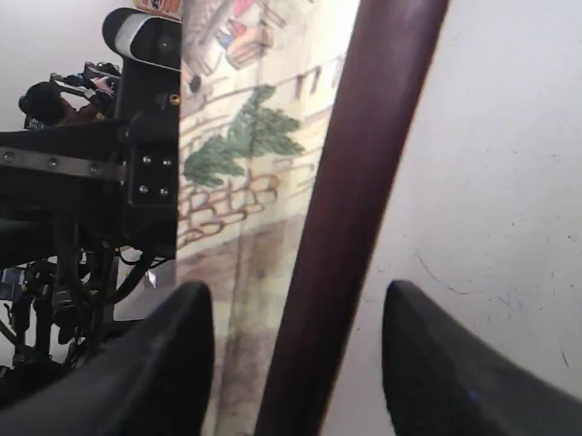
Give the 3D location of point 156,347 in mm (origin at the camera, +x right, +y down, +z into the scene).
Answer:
(-21, 20, 87)

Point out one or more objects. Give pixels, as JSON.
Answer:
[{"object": "fan", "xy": [350, 211]}]

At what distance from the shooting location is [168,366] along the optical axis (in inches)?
3.42

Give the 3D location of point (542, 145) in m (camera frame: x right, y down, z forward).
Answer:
(0.112, -0.032, 0.245)

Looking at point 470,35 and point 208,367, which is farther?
point 470,35

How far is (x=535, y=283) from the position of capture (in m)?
0.23

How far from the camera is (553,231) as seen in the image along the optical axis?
23.0 cm

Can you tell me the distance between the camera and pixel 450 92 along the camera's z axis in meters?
0.32

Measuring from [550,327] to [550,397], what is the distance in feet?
0.55

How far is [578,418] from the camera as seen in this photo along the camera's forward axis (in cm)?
6.6

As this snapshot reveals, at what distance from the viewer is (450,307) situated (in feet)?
0.93

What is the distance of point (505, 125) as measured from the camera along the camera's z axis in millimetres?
270

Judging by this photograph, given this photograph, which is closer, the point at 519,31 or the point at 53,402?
the point at 53,402

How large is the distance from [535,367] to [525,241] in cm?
5.3

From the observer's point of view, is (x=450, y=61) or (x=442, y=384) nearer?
(x=442, y=384)

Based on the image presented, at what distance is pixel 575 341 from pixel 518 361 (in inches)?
1.24

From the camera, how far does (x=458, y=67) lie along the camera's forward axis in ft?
1.04
